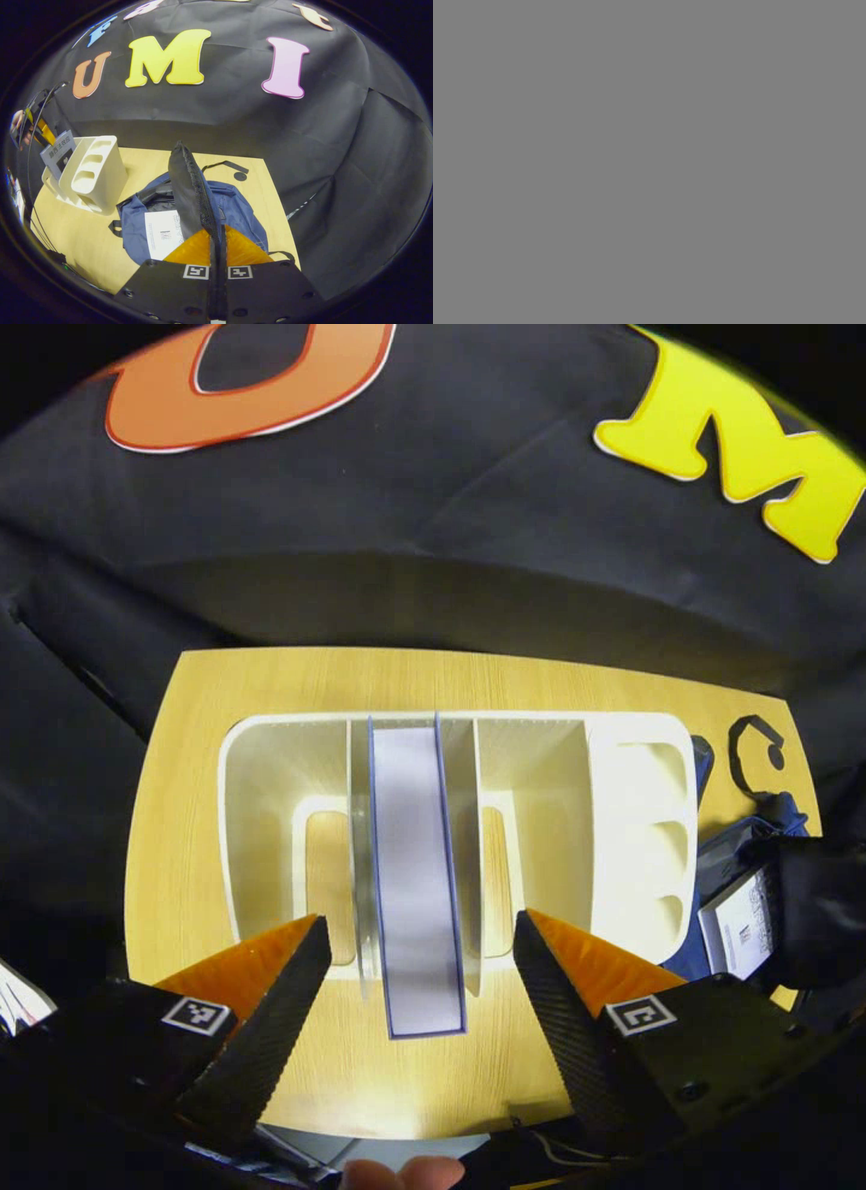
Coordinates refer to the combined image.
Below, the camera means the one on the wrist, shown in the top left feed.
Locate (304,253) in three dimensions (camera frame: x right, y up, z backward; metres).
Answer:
(0.616, -0.694, -0.694)

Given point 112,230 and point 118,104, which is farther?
point 118,104

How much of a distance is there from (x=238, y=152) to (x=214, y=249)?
24.45 inches

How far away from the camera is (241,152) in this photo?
2.262ft

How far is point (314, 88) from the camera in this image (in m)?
0.41

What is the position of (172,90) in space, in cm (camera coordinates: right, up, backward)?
(-17.0, 32.6, -50.6)

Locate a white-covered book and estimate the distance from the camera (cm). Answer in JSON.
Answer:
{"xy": [162, 232], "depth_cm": 33.7}

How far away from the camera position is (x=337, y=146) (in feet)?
1.74

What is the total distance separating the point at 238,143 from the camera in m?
0.65

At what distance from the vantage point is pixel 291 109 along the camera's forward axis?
0.49 metres

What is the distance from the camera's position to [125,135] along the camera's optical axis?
63.3 centimetres

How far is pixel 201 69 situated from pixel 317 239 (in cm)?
116.0

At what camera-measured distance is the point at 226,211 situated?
403 millimetres

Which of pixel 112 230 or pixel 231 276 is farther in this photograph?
pixel 112 230

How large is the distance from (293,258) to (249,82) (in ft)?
2.17

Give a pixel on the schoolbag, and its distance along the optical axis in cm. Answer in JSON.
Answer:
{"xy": [242, 212], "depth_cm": 39.5}

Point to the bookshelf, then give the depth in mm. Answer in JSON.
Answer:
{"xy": [95, 175], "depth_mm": 303}

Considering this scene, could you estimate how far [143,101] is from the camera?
53.5cm

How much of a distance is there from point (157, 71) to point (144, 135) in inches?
13.65

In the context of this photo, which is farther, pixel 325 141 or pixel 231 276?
pixel 325 141
